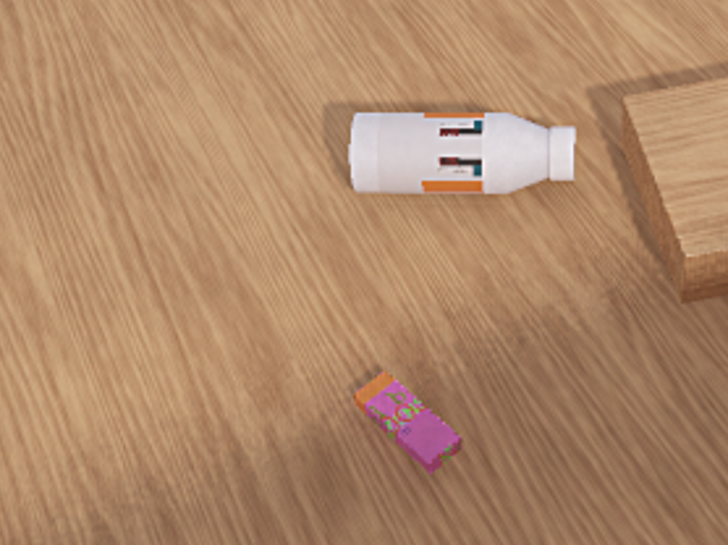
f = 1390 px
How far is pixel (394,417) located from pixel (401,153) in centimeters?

15.7 cm

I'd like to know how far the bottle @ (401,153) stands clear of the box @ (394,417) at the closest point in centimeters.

11.9 cm

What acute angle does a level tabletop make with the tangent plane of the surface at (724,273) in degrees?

90 degrees

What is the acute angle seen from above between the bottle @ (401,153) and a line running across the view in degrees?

7 degrees

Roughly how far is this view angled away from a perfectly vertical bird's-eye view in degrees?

40 degrees

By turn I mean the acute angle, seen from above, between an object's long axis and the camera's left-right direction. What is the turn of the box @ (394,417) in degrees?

50 degrees

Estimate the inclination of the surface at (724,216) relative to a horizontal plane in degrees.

0 degrees

